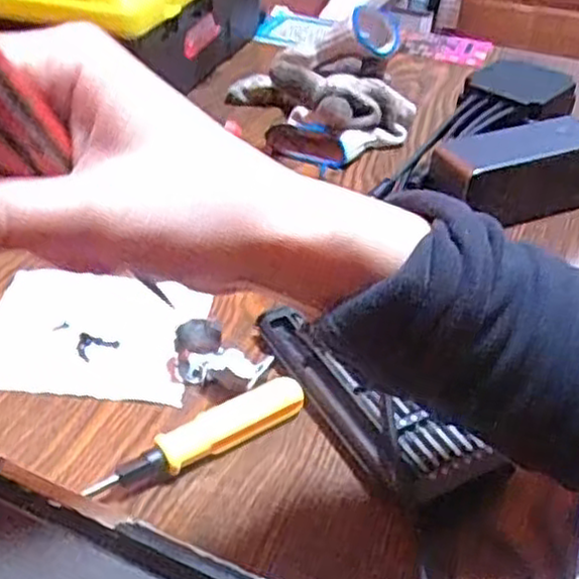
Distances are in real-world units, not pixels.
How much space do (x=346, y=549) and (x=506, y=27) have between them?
1224mm

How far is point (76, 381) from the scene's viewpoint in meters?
0.421

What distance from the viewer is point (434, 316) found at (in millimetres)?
240

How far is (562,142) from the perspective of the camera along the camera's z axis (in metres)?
0.526

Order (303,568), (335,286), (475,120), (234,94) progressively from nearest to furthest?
(335,286)
(303,568)
(475,120)
(234,94)

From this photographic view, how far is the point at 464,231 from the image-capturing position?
0.247 metres

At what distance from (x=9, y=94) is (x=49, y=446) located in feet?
0.802

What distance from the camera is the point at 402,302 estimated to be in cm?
23.2

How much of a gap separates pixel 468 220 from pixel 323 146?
370 mm

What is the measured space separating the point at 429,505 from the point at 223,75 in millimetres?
522

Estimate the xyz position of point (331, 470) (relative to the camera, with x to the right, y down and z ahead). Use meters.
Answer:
(0.021, 0.092, 0.372)

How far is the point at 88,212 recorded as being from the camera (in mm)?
188

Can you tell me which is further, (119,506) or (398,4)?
(398,4)

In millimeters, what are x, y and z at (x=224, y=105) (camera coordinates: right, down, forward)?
(-60, -170, 702)

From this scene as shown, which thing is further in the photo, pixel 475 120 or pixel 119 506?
pixel 475 120

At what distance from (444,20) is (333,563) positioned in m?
1.442

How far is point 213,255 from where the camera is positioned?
21.2 cm

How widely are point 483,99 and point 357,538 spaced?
1.299ft

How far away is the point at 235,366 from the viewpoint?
1.415ft

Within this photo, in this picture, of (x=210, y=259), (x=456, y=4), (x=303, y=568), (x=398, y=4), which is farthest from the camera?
(x=456, y=4)

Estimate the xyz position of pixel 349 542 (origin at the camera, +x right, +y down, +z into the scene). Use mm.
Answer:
(28, 117, 340)

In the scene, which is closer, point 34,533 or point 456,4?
point 34,533

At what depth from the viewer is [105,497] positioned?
0.353 m
